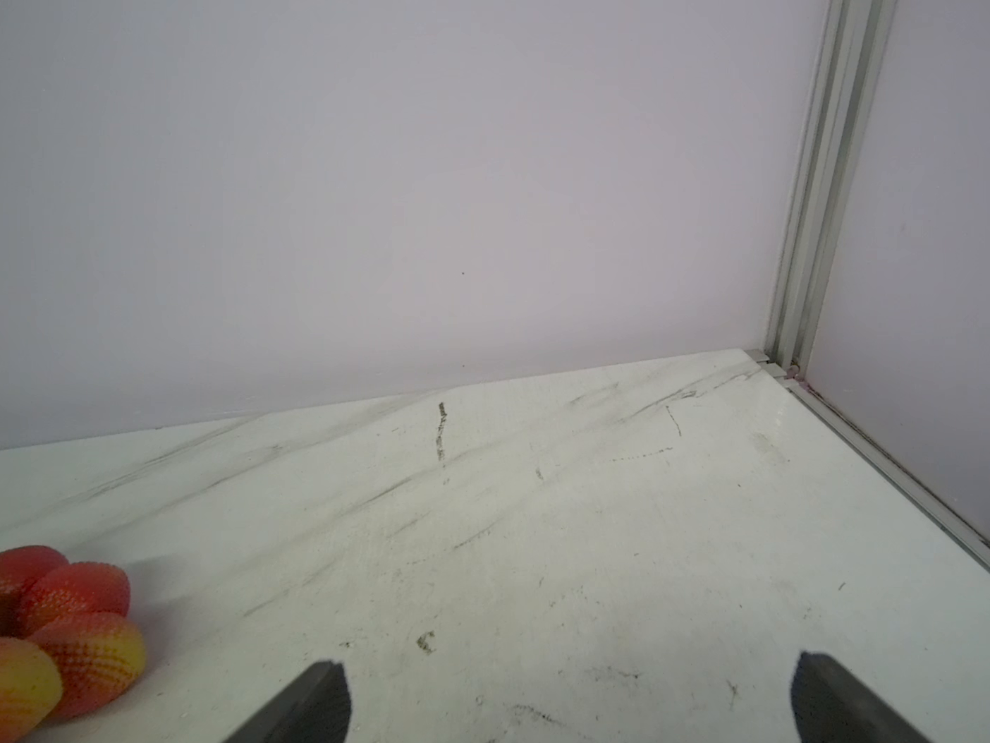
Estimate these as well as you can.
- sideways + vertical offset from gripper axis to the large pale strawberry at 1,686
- Left: 18.7 cm / down: 6.1 cm
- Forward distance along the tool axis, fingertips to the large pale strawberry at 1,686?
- Approximately 4.3 cm
